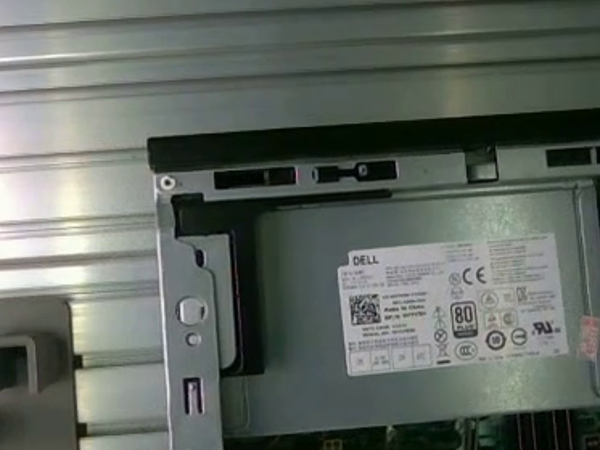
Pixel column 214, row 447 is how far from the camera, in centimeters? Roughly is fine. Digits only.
20

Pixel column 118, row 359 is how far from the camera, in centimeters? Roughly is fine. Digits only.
36

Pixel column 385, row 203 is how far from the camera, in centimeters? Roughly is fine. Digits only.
22

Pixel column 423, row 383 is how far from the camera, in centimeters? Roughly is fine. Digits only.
22

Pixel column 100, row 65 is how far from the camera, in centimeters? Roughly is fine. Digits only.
37

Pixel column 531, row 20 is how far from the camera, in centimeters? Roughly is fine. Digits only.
41

